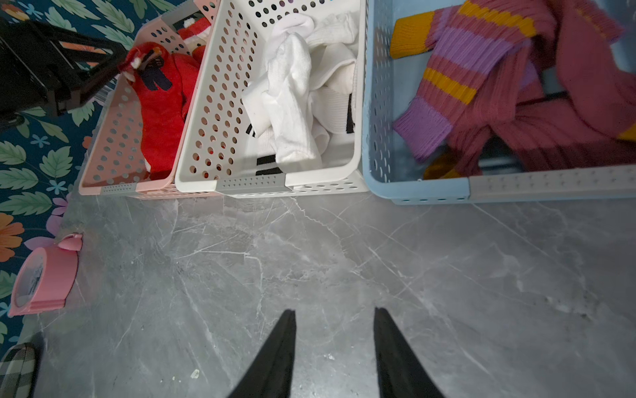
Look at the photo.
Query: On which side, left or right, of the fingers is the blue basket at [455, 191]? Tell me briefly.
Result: Right!
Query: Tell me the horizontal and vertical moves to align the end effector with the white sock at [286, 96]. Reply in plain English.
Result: 0.043 meters to the left and 0.070 meters up, then it's aligned.
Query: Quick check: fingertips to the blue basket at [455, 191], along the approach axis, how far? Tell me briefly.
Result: Close to 0.061 meters.
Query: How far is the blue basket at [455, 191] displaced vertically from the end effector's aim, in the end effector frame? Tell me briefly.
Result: A correction of 0.028 meters up.
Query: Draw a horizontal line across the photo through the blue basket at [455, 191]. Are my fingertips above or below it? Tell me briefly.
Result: The fingertips appear below the blue basket at [455, 191] in the photo.
